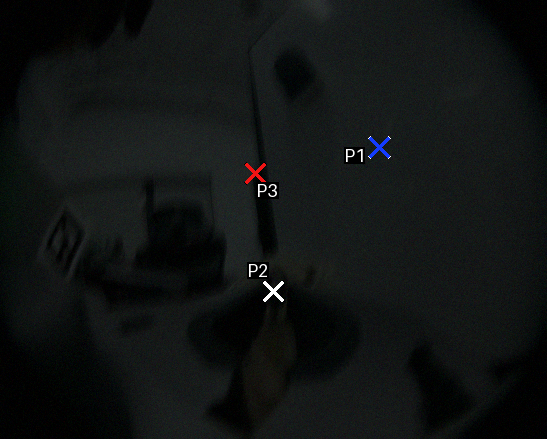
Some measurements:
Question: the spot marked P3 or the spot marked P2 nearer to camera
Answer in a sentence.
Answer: Between the spot marked P3 and the spot marked P2, the one that comes first in depth is the spot marked P2.

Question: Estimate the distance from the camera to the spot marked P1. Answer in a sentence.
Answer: Looking through the camera, the spot marked P1 is about 3.8 in away.

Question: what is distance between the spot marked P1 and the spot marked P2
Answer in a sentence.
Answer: A string stretched from the spot marked P1 to the spot marked P2 would measure 6.3 in.

